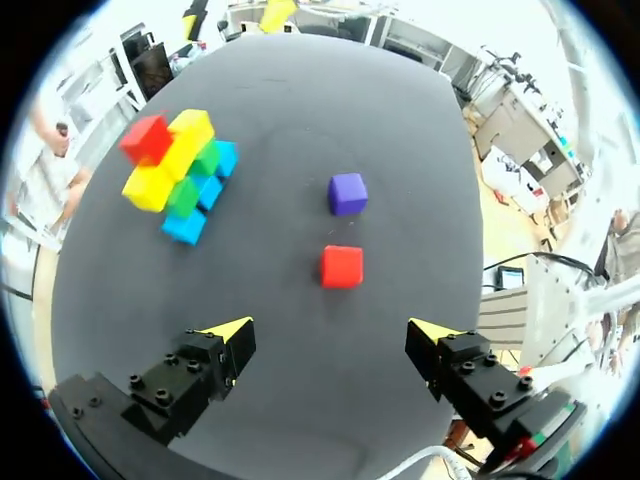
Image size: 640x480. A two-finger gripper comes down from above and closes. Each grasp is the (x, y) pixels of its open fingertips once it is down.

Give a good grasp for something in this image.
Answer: [[326, 178], [366, 221]]

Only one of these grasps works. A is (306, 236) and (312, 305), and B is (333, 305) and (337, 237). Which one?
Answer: B

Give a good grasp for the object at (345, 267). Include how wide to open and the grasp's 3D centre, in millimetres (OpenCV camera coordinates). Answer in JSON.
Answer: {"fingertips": [[310, 268], [367, 271]], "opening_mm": 54, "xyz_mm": [9, 24, 191]}

